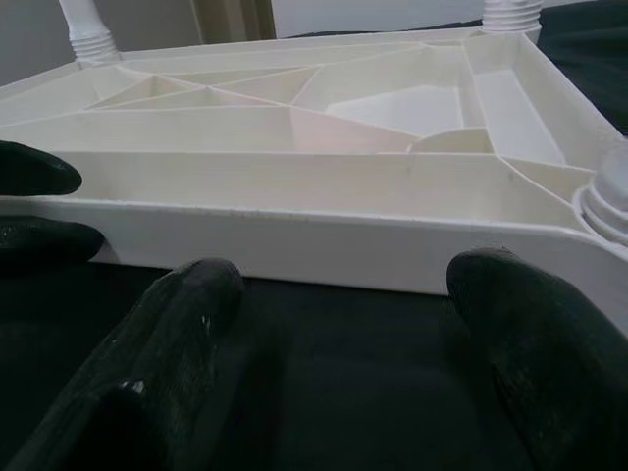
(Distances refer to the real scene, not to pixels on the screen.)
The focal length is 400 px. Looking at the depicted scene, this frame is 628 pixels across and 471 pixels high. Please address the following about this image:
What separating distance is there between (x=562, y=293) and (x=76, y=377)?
0.261 feet

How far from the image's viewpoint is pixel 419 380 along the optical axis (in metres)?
0.111

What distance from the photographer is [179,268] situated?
8.4 centimetres

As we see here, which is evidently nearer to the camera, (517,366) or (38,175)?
(517,366)

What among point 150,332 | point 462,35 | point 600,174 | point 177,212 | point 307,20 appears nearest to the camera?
point 150,332

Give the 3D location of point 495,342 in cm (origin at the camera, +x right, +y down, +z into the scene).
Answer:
(3.5, 2.2, 7.7)

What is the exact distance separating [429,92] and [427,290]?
20.6 centimetres

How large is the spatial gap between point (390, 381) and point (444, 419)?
0.017 meters

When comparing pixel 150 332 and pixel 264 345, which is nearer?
pixel 150 332

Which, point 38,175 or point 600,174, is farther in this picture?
point 38,175

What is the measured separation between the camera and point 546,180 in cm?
12.5

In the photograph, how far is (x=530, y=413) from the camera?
68mm

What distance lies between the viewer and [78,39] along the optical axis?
402mm

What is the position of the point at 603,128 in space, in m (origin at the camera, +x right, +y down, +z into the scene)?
(0.103, -0.036, 0.141)

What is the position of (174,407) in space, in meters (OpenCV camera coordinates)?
(-0.023, 0.029, 0.063)

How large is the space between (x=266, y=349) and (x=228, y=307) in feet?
0.165

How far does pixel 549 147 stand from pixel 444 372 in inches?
5.20

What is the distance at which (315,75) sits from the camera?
0.905ft

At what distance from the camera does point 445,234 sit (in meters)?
0.115

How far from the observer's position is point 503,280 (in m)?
0.077

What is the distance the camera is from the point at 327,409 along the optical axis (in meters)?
0.109

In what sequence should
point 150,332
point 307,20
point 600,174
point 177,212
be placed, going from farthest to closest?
1. point 307,20
2. point 177,212
3. point 600,174
4. point 150,332

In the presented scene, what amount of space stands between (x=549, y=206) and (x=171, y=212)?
0.395 ft
